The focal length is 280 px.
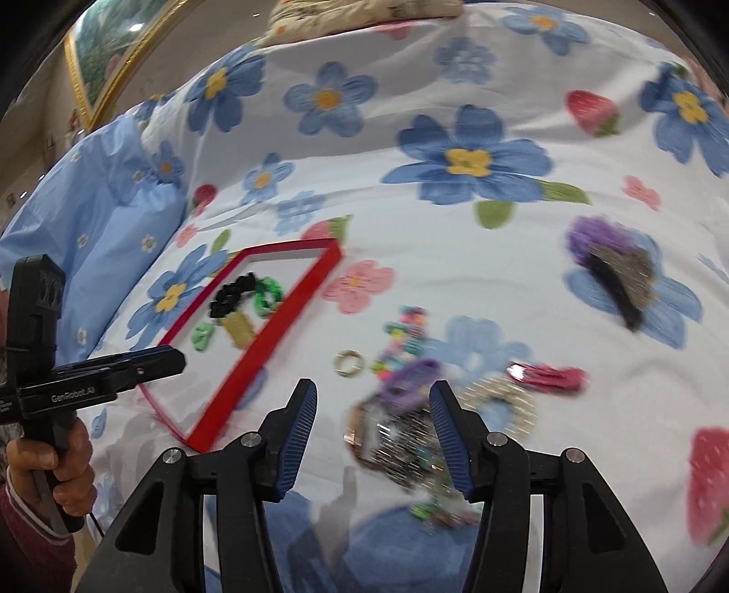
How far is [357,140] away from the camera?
0.466m

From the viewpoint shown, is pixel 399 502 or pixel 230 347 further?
pixel 230 347

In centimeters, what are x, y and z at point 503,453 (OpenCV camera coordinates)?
(3.9, 4.1, 6.8)

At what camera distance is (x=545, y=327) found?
195 mm

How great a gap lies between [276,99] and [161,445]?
2.005 feet

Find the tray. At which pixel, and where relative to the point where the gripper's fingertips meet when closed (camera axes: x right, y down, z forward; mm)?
(292, 309), offset (-83, -40, 159)

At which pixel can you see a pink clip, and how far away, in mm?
(549, 377), 163 mm

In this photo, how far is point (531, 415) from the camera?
15.3 centimetres

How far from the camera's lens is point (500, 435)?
0.075 m

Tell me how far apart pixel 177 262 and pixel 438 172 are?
0.593m

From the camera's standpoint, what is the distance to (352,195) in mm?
433

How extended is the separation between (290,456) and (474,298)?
8.17 inches

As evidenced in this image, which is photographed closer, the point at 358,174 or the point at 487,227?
the point at 487,227

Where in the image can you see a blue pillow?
(91, 218)

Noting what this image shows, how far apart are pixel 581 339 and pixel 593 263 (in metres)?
0.093

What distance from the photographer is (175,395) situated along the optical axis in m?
0.273

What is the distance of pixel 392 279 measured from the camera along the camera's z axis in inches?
11.41

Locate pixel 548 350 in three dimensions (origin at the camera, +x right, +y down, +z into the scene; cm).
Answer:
(13.6, 2.8, 18.3)

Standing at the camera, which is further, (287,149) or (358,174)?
(287,149)

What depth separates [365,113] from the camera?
43.0 centimetres
